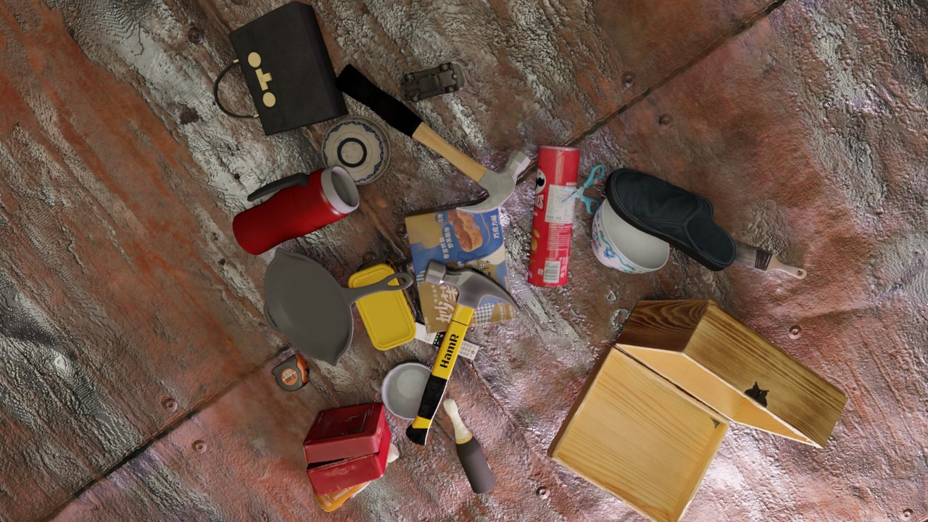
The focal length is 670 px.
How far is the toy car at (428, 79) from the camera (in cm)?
106.6
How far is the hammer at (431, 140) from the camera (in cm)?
104.9
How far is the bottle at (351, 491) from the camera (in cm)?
120.3
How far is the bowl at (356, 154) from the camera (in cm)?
108.0
